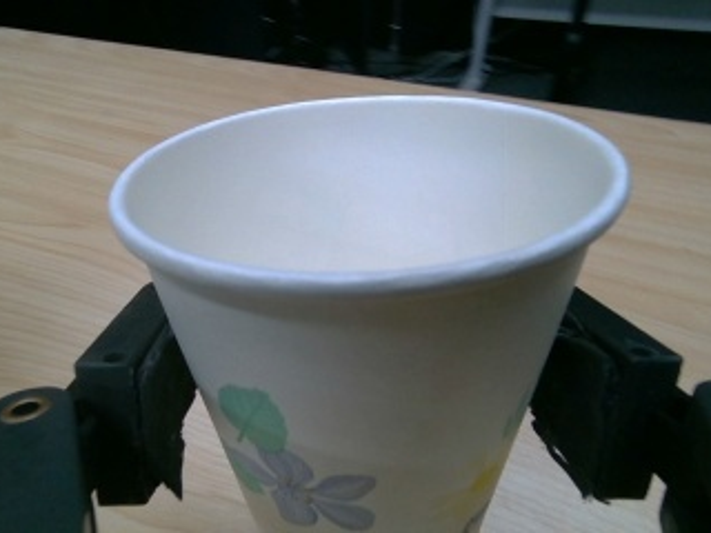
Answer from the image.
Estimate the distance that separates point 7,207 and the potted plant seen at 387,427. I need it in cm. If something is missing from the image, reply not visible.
not visible
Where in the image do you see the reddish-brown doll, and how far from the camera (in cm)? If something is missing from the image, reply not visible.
not visible
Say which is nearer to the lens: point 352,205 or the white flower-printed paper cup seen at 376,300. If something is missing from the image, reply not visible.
white flower-printed paper cup seen at 376,300
